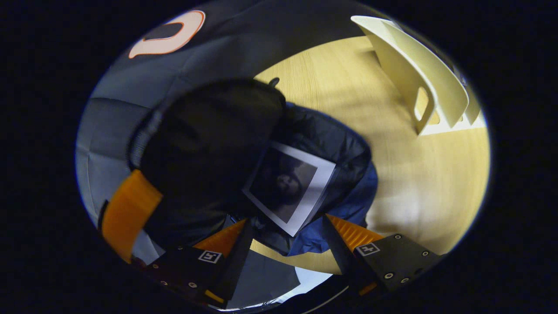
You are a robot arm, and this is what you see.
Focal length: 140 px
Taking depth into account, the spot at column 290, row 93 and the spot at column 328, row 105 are 5.1 inches apart.
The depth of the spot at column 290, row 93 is 13.8 inches.
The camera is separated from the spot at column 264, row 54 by 11.3 inches.
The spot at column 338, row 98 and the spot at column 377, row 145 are 5.6 inches apart.
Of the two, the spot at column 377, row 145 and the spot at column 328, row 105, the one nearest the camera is the spot at column 377, row 145.
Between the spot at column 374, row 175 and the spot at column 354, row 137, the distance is 3.3 inches.
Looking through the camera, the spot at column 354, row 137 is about 8.6 inches away.
